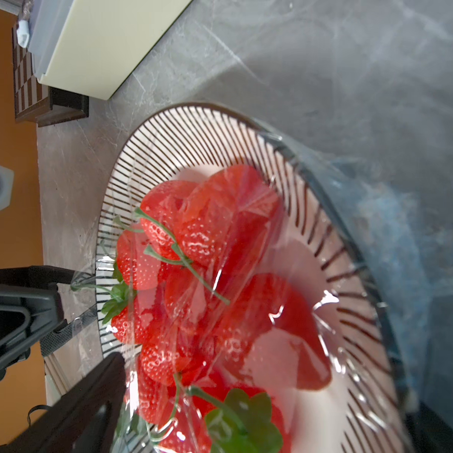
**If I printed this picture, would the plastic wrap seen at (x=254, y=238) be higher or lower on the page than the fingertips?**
higher

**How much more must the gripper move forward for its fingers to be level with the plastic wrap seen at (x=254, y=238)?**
2.0 cm

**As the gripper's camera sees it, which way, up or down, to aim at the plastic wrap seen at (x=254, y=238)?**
up

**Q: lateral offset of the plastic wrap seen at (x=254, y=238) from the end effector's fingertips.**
right by 0.5 cm

